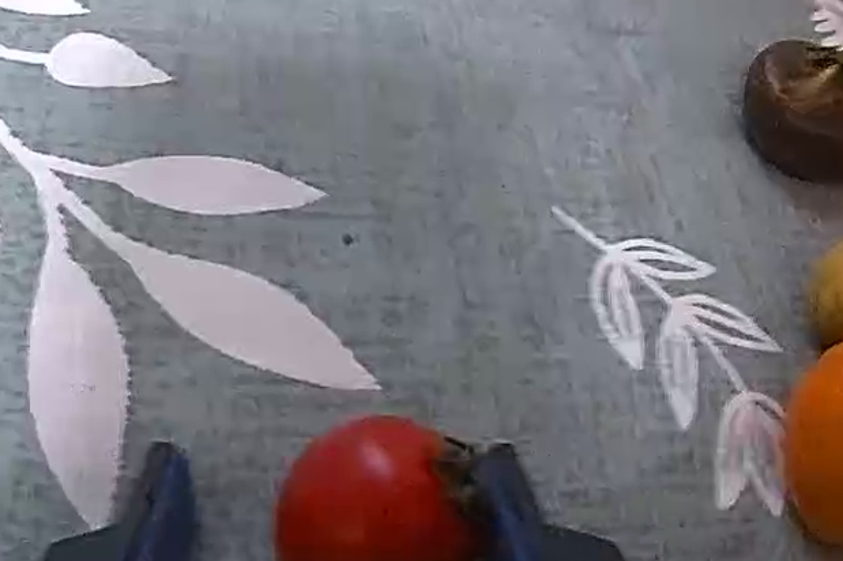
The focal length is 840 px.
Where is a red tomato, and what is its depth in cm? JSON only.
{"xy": [376, 531], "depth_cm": 10.5}
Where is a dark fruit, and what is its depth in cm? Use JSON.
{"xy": [815, 119], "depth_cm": 17.5}
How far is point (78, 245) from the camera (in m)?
0.150
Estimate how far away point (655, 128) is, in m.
0.191
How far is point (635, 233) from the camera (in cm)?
16.8
